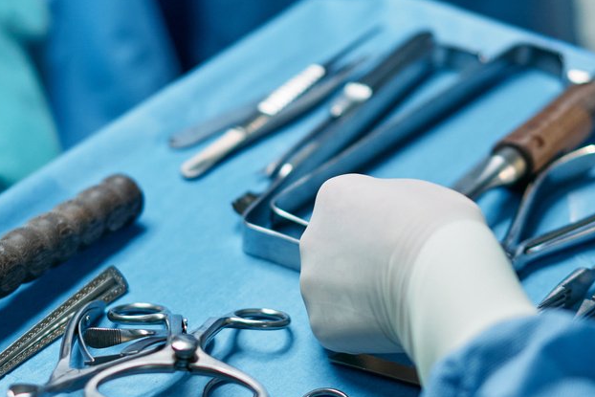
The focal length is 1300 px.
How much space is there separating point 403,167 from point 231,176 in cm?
15

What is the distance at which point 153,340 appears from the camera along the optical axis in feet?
2.81

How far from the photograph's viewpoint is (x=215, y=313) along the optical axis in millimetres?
949

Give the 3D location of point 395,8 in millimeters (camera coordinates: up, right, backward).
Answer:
(202, 103, -1427)

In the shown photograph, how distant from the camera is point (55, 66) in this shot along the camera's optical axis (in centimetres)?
152

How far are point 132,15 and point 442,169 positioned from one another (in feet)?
1.83

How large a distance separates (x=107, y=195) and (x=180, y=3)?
3.82 ft

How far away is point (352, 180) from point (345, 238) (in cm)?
5

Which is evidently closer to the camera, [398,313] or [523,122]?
[398,313]

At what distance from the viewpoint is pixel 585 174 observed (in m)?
1.15

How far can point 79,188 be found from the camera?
108 centimetres

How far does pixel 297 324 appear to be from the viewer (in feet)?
3.09

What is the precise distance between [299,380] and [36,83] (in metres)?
0.63

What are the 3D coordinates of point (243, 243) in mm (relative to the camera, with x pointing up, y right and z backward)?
(-35, -42, -1026)

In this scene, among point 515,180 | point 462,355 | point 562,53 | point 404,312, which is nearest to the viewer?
point 462,355

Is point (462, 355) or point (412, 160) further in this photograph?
point (412, 160)

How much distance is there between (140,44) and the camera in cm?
158

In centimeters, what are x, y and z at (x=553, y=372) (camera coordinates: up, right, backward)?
(-9, 12, -65)

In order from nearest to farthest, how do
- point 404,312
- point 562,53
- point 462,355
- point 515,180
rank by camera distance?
1. point 462,355
2. point 404,312
3. point 515,180
4. point 562,53

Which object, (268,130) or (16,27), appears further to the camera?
(16,27)

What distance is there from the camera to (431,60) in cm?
132

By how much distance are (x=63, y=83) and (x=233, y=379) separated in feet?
2.62

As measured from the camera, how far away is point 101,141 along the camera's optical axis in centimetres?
114
